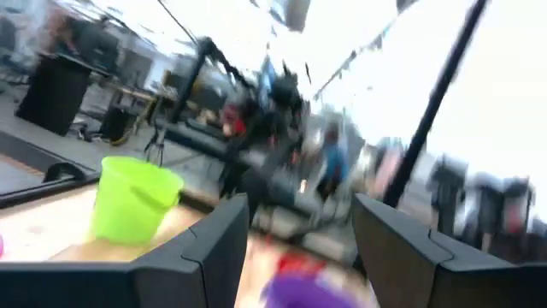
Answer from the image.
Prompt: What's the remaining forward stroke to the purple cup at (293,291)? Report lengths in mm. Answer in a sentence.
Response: The gripper's remaining advance to be level with the purple cup at (293,291) is 185 mm.

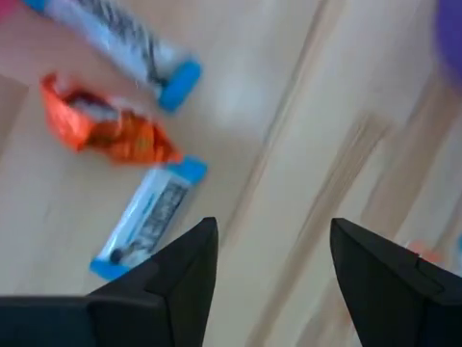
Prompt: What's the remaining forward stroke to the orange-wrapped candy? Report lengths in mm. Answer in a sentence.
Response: The gripper's remaining advance to be level with the orange-wrapped candy is 64 mm.

